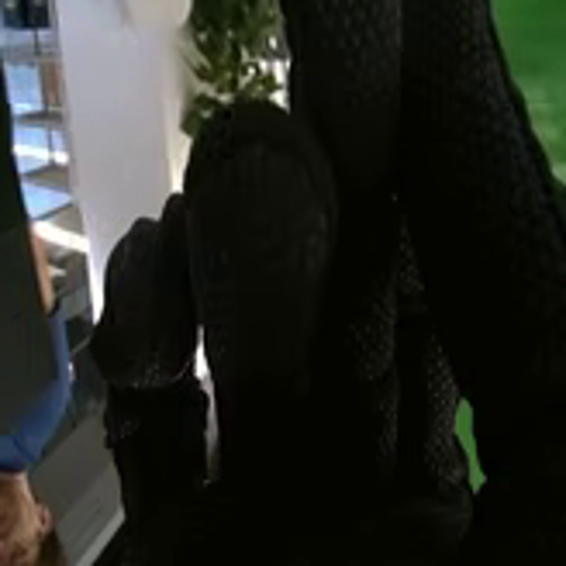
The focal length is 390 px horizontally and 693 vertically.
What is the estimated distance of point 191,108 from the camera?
2582 millimetres

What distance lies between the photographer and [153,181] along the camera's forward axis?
8.549ft

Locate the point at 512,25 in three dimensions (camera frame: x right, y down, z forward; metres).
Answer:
(0.640, -0.404, 1.053)

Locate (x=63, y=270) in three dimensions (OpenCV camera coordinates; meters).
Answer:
(-2.310, -0.074, 4.154)

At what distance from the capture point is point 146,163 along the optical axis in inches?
102.24

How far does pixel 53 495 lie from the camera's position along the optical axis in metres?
2.912

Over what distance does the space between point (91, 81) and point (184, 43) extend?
2.293ft

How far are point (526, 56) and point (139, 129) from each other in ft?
7.272

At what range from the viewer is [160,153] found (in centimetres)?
253.5

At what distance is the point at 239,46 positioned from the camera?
2.440 meters

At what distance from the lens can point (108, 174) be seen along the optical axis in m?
2.744

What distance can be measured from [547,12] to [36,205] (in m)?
4.557

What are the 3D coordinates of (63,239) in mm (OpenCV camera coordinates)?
(-2268, -253, 4074)

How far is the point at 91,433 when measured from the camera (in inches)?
125.29

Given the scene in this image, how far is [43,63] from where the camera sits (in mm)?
3665

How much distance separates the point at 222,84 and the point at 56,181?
93.25 inches
